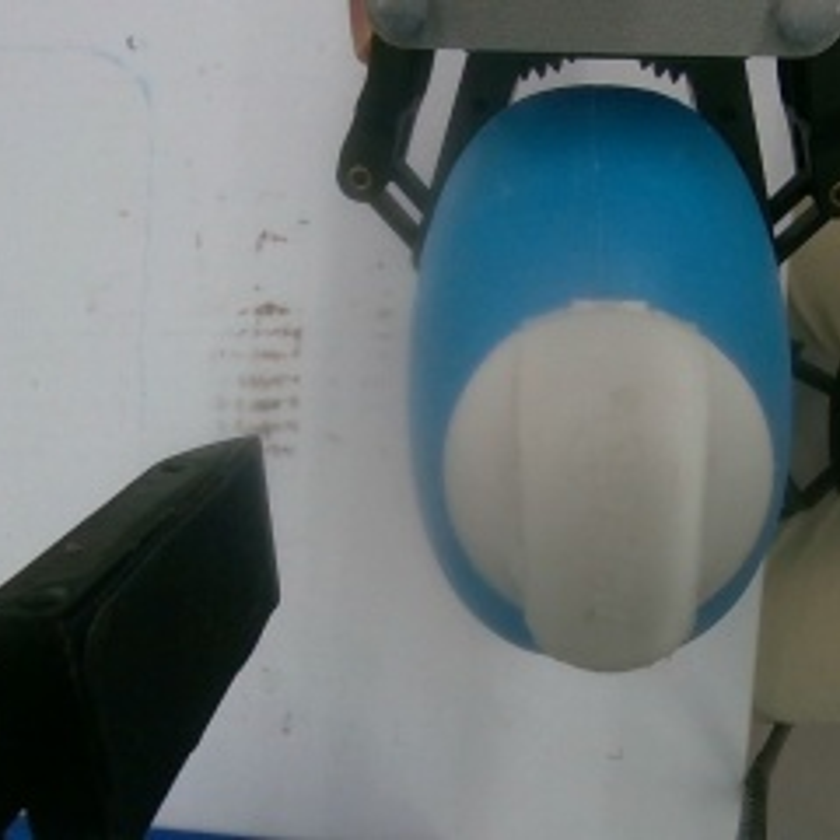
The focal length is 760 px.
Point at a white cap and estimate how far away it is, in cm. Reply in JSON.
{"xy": [610, 453], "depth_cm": 7.8}
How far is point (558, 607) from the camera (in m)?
0.084
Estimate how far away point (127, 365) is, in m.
0.372
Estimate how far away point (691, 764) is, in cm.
37.0
